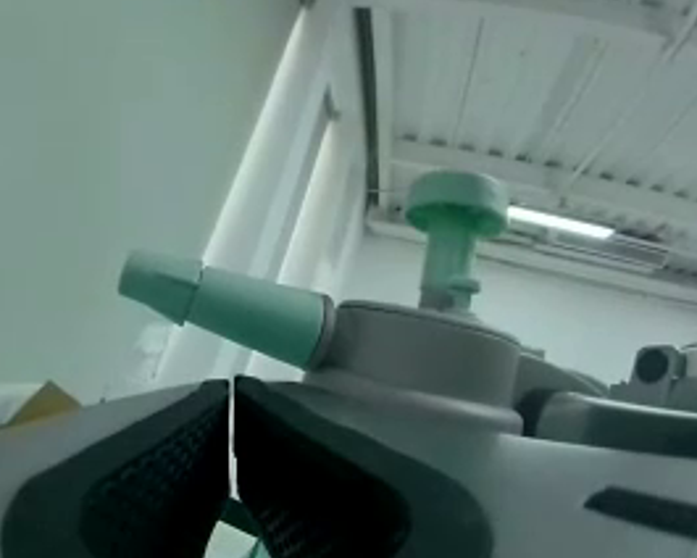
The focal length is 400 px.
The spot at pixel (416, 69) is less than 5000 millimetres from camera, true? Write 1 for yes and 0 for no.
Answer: 1
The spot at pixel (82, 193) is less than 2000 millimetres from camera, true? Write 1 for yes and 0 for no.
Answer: 1
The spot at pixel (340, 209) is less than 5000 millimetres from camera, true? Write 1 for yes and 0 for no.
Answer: 1
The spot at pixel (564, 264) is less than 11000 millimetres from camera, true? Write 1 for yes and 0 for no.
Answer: 1
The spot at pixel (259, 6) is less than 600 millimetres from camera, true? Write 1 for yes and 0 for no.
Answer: 0
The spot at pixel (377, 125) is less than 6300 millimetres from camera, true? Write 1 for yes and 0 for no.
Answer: 1
